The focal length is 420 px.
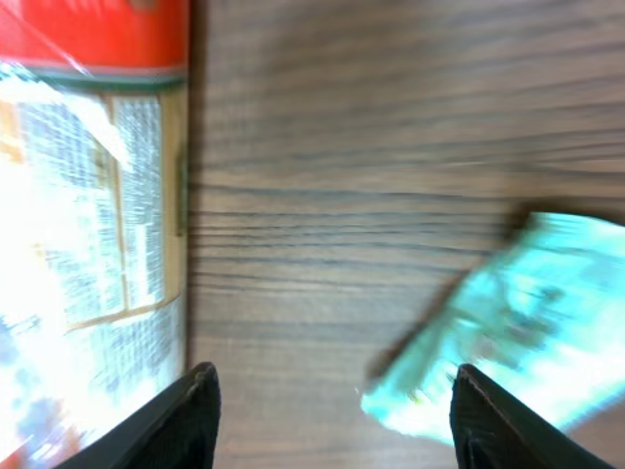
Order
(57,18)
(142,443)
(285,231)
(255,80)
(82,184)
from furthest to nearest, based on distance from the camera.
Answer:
(285,231) > (255,80) > (82,184) > (57,18) > (142,443)

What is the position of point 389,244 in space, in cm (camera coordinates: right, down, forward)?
(3.1, 0.4, 16.6)

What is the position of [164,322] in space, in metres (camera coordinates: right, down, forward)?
(-0.057, 0.034, 0.166)

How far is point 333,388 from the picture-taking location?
21.2 cm

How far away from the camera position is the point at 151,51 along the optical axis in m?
0.11

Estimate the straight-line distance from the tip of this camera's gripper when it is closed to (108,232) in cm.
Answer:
8.3

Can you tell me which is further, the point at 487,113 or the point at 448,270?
the point at 448,270

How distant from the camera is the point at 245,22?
131 mm

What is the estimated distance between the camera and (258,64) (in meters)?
0.14

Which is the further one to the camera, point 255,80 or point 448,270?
point 448,270

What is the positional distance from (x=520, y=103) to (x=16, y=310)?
173 mm

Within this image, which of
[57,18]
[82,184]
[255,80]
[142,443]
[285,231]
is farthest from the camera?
[285,231]

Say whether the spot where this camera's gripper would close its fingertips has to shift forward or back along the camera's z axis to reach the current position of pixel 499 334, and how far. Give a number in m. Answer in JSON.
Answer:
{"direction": "forward", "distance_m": 0.054}

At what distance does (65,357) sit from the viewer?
150 millimetres

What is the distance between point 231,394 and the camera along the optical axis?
22.3 centimetres

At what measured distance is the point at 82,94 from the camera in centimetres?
10.7

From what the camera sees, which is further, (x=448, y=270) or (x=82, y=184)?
(x=448, y=270)

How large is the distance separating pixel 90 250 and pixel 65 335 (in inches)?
1.38

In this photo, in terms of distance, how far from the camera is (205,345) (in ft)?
0.68

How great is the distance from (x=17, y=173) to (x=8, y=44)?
0.104ft

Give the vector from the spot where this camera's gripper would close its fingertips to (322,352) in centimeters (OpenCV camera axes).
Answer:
(0.0, 2.1, 10.5)

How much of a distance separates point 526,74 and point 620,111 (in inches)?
1.34

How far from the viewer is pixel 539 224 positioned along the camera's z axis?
14.8 centimetres

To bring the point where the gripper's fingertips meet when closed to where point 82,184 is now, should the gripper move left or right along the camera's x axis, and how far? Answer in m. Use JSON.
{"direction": "left", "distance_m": 0.068}

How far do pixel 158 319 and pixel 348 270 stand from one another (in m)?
0.08

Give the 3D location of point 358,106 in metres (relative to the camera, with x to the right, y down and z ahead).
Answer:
(0.016, -0.043, 0.140)

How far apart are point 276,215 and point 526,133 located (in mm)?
94
